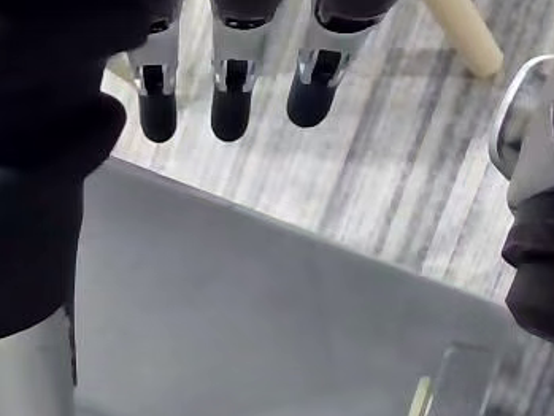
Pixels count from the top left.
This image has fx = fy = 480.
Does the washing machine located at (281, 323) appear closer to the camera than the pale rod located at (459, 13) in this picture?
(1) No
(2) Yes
2
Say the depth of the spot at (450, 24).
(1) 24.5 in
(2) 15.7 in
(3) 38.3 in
2
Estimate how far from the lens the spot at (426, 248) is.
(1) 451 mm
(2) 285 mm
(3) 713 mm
1
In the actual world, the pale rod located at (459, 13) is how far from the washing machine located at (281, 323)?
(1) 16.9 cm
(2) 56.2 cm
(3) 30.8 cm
3
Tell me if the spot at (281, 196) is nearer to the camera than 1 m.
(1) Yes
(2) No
1
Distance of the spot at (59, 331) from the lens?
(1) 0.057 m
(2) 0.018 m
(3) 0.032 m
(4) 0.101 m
1
